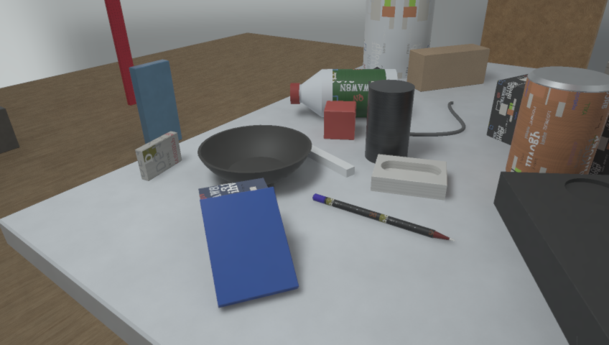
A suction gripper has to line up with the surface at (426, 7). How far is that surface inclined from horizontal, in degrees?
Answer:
90°.
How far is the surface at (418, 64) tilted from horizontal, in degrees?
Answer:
90°.
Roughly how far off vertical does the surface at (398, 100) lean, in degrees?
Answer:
0°.
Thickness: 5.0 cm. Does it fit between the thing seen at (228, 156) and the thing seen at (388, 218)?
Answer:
No.
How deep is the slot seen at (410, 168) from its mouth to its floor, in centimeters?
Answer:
0.9 cm.
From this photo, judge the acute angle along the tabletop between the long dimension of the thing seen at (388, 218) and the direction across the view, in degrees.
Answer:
32°.
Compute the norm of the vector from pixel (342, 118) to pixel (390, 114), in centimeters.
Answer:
9.1 cm.
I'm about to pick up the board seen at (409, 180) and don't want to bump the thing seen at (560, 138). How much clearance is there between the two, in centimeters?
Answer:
6.4 cm.
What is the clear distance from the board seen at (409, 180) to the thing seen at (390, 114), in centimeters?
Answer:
0.8 cm.
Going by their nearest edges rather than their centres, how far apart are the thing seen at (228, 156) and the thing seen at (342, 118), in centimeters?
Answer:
5.7 cm.
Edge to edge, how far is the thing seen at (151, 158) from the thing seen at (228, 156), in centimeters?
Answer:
3.7 cm.
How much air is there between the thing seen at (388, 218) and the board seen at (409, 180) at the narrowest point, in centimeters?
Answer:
4.1 cm.
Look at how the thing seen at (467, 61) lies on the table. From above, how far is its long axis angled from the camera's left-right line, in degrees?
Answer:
19°.
